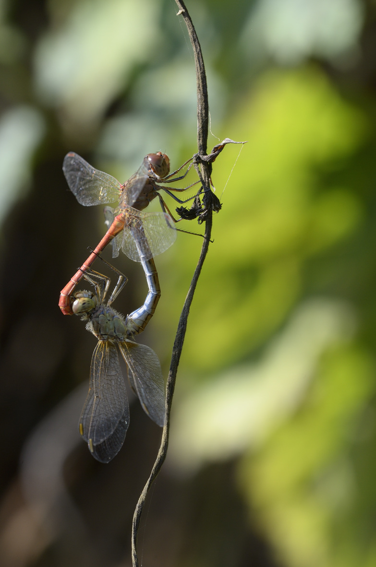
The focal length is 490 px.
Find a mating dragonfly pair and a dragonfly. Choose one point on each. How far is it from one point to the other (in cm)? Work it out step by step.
Mating dragonfly pair: at (100, 311), depth ≈ 10.9 cm
Dragonfly: at (108, 369), depth ≈ 11.1 cm
Offset across the image ≈ 1.3 cm
Depth offset = 11.1 - 10.9 = 0.2 cm
Total distance = √(offset across the image² + depth offset²) = √(1.3² + 0.2²) = 1.3 cm
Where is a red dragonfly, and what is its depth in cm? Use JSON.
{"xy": [127, 210], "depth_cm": 10.5}
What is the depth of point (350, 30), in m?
0.140
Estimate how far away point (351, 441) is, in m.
0.149
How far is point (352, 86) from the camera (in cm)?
15.0
